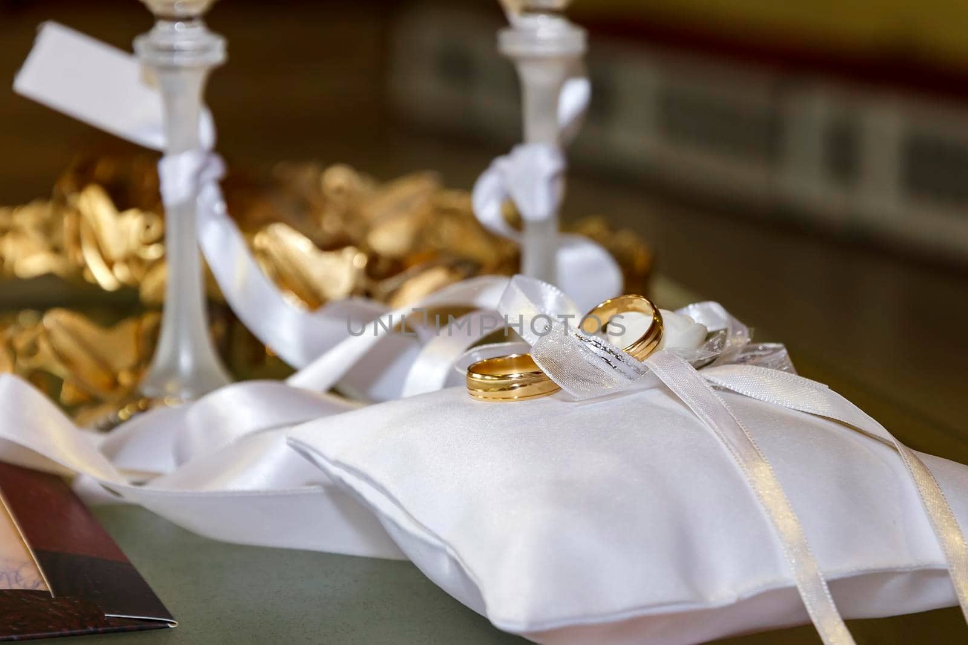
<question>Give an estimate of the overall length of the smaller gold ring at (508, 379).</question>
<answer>20mm</answer>
